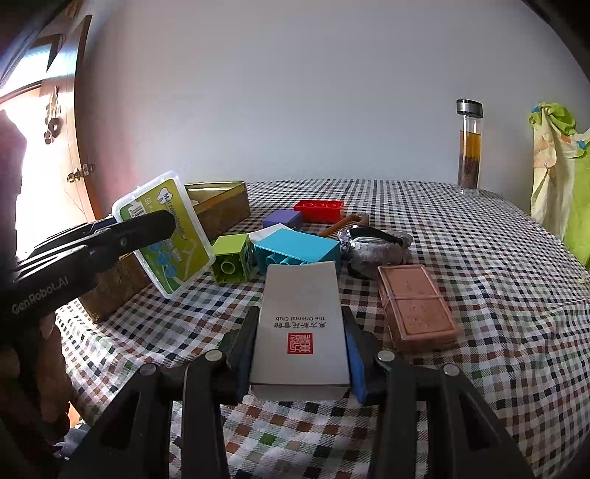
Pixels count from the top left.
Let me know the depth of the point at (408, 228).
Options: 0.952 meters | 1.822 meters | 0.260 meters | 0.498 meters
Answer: 0.260 meters
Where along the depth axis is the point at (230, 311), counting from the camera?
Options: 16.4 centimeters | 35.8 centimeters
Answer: 16.4 centimeters
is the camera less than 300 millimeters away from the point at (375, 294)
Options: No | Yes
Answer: Yes
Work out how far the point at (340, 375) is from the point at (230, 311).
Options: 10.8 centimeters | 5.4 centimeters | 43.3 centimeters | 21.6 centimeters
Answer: 10.8 centimeters
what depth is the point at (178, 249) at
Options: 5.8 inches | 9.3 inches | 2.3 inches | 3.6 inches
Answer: 5.8 inches
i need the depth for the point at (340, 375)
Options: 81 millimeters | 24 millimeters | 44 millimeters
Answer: 81 millimeters
